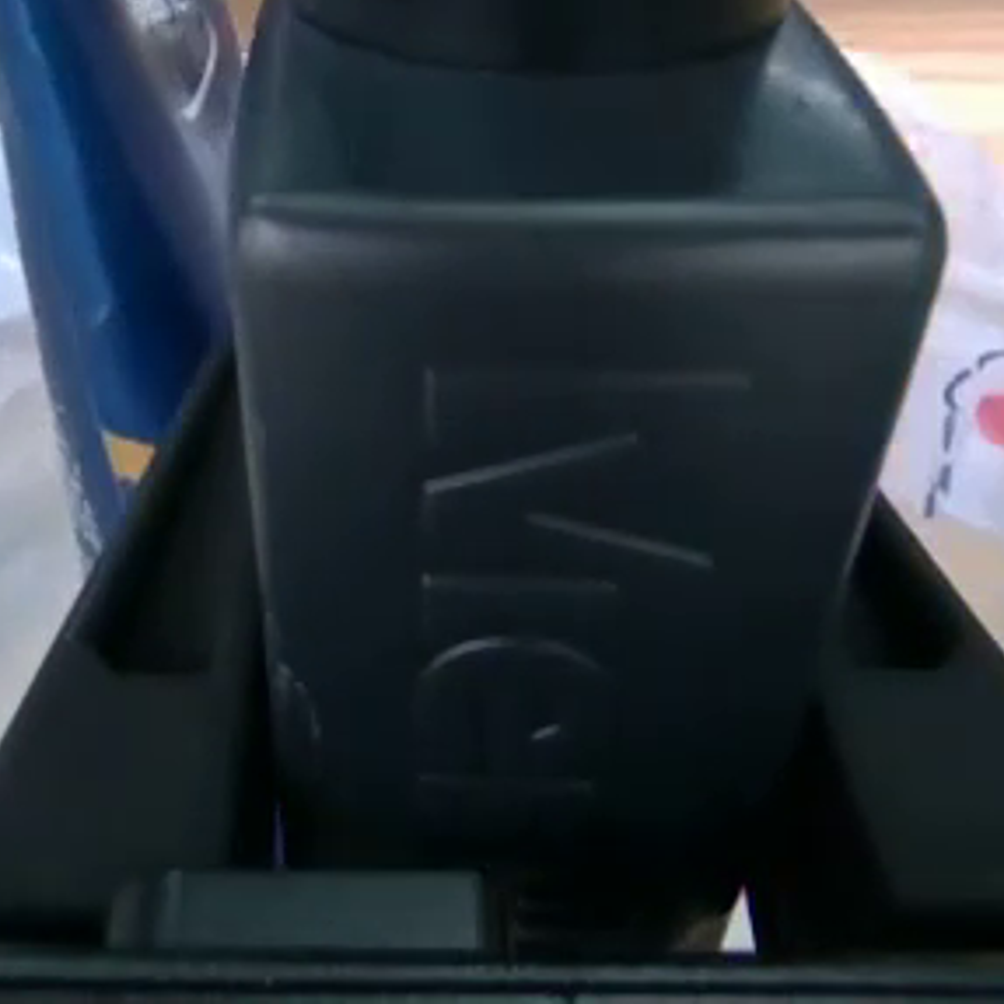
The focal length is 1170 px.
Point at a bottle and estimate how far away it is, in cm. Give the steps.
Position in the image: (589, 218)
Opposite edges: (236, 311), (925, 311)
Size in pixels = 925 - 236 = 689 px
Physical size ≈ 3.4 cm
Depth = focal length * physical size / size in pixels = 1170 * 3.4 / 689 = 5.8 cm
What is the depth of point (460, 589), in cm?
6.8
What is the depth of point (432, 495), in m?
0.064
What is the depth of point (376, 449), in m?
0.062
